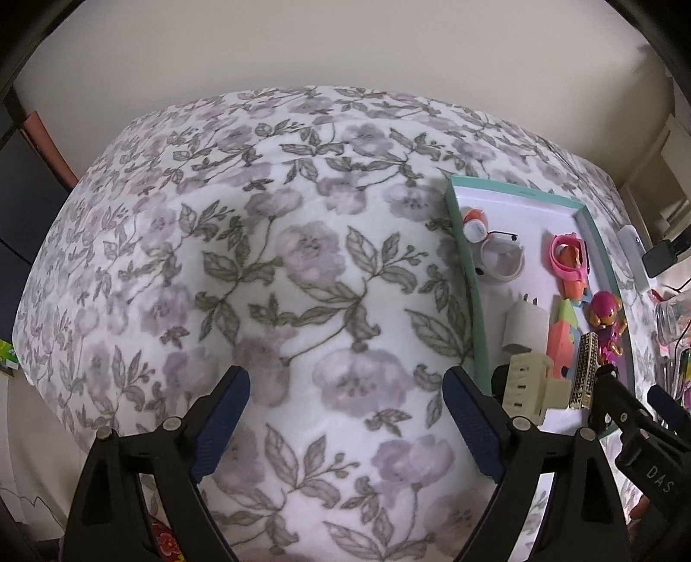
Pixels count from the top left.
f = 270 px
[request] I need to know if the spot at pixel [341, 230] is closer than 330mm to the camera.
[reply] Yep
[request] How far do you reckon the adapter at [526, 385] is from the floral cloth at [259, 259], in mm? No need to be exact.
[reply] 244
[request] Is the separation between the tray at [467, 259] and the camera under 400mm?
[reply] Yep
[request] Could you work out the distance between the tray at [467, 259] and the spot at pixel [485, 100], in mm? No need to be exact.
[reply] 375
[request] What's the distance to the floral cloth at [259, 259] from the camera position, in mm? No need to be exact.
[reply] 243
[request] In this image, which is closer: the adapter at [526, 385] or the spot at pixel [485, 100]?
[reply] adapter at [526, 385]
